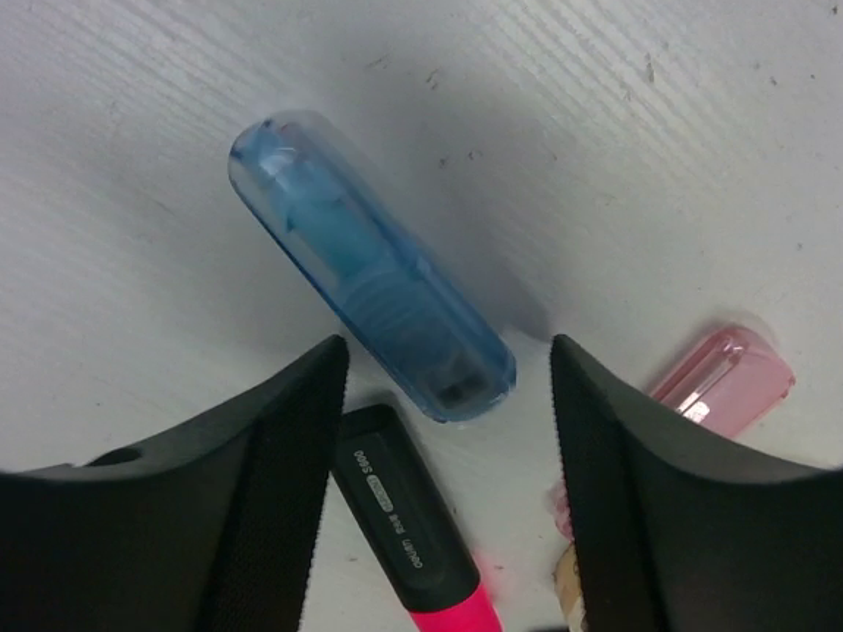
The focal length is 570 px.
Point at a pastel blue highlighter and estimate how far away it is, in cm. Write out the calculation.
Location: (368, 280)
Edge pixels: (255, 123), (490, 408)
Size in the image = sqrt((490 - 255)**2 + (408 - 123)**2) = 369 px
True size ~ 8.7 cm
Depth = focal length * true size / size in the image = 570 * 8.7 / 369 = 13.4 cm
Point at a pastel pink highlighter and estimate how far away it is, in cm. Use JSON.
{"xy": [723, 374], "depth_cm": 15.0}
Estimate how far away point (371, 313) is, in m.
0.132
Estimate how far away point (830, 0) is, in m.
0.120
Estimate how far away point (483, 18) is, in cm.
11.7
